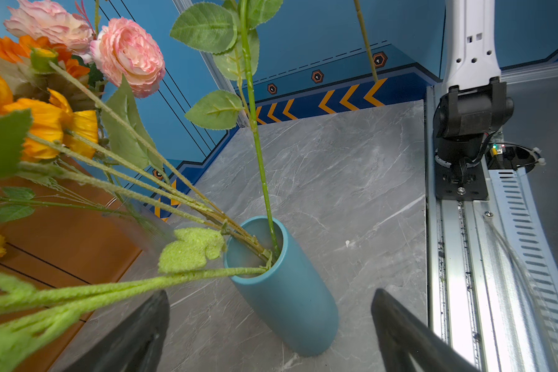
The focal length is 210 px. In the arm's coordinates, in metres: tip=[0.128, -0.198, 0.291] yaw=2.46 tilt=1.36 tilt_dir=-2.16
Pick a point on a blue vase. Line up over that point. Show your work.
Blue vase: pixel (289, 297)
Spot straight below the gripper: below the image
Error right in the image ≈ -0.025 m
Error up in the image ≈ 0.051 m
Image right, in the arm's axes = (cos(yaw), sin(yaw)) = (cos(2.46), sin(2.46)) = (-0.777, 0.630)
Image up, in the arm's axes = (-sin(yaw), cos(yaw)) = (-0.630, -0.777)
Move = error right × image right + error up × image up = -0.025 × (-0.777, 0.630) + 0.051 × (-0.630, -0.777) = (-0.013, -0.055) m
New position = tip + move = (0.128, -0.198) + (-0.013, -0.055) = (0.115, -0.253) m
Distance to move = √((-0.013)² + (-0.055)²) = 0.057 m
Already lined up (within 0.02 m)? 0.057 ≥ 0.02, so no
